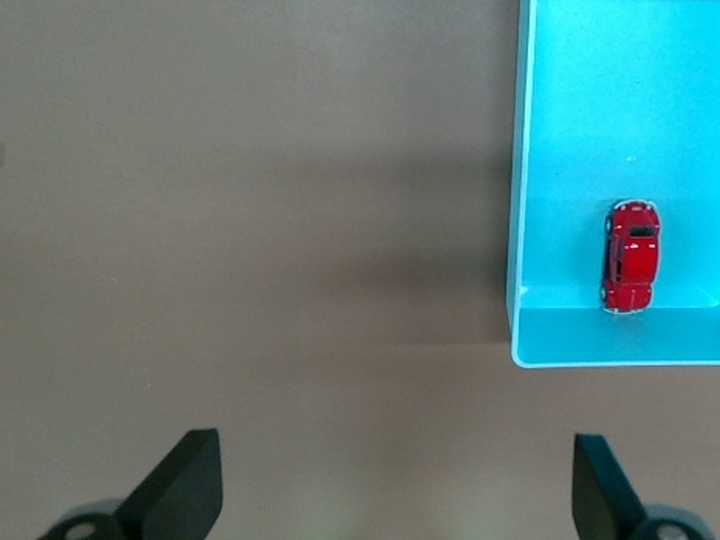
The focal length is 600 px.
width check, the toy at x=632, y=257 vs 2.2 cm: is it wider
(A) No (B) Yes
(B)
Estimate the camera's range to the toy at x=632, y=257.
(A) 122 cm (B) 82 cm (C) 55 cm
(C)
Checking: how far is the toy at x=632, y=257 from the box at x=519, y=167?
(A) 30 cm (B) 15 cm
(B)
How long would the toy at x=632, y=257 be if I held it up to a ruler?
(A) 11 cm (B) 3 cm (C) 5 cm (D) 1 cm
(A)
How far into the scene is the box at x=519, y=167, counting from the camera?
(A) 49 cm (B) 79 cm
(A)
